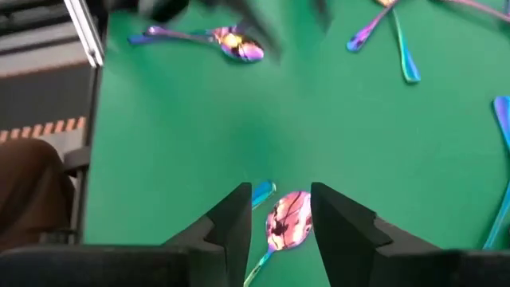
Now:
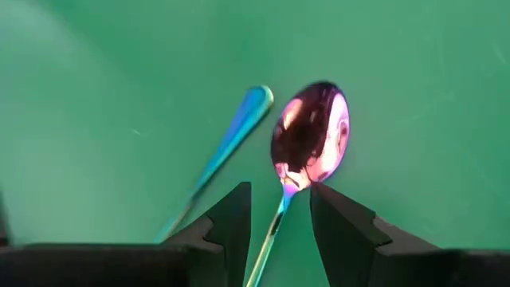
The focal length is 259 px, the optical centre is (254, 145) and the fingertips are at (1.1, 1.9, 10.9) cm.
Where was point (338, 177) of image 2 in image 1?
[300, 250]
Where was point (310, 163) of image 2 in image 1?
[286, 233]
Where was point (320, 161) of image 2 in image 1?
[292, 235]
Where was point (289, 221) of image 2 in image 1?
[265, 271]
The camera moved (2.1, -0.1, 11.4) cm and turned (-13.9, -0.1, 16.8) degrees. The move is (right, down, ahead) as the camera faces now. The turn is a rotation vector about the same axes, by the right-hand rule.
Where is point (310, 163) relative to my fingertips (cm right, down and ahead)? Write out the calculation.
In image 1: (286, 233)
Lens distortion: small, but the parallax is too slight for a reliable depth
Depth ≈ 13.2 cm
Right of the camera = (x - centre x) * depth / focal length = (310 - 254) * 13.2 / 259 = 2.9 cm
Down from the camera = (y - centre y) * depth / focal length = (163 - 145) * 13.2 / 259 = 0.9 cm
From the fingertips = (right, down, depth) - fingertips = (2.9, 0.9, 13.2) - (1.1, 1.9, 10.9) = (1.8, -1.0, 2.3) cm
Between the fingers? no
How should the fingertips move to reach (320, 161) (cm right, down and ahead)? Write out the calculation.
In image 1: (292, 235)
Lens distortion: small, but the parallax is too slight for a reliable depth
Depth ≈ 13.1 cm
Right of the camera = (x - centre x) * depth / focal length = (320 - 254) * 13.1 / 259 = 3.3 cm
Down from the camera = (y - centre y) * depth / focal length = (161 - 145) * 13.1 / 259 = 0.8 cm
From the fingertips = (right, down, depth) - fingertips = (3.3, 0.8, 13.1) - (1.1, 1.9, 10.9) = (2.2, -1.1, 2.2) cm
Between the fingers? no
